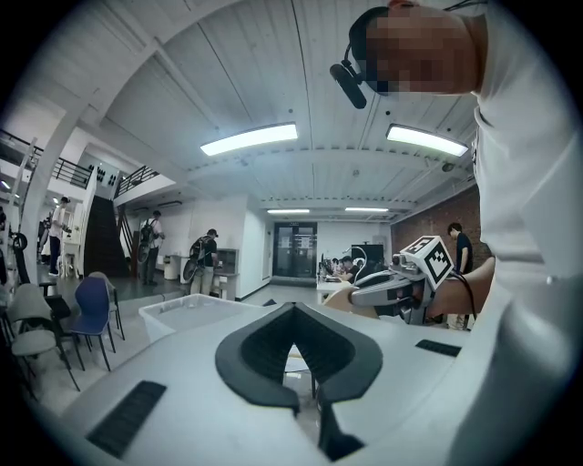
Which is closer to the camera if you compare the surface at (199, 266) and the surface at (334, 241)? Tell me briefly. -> The surface at (199, 266) is the nearer one.
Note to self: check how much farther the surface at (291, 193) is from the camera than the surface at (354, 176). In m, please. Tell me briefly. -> Estimated 1.05 m.
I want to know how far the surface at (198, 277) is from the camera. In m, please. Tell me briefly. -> 2.45 m or so.
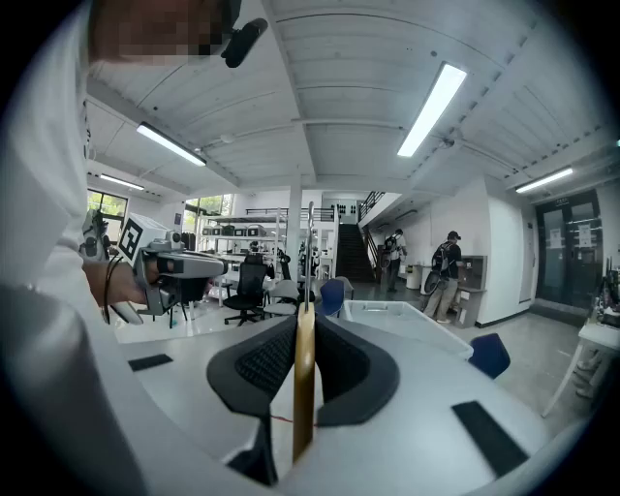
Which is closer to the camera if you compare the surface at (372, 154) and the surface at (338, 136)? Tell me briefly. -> The surface at (338, 136) is the nearer one.
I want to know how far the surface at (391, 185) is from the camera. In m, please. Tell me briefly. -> 2.78 m or so.
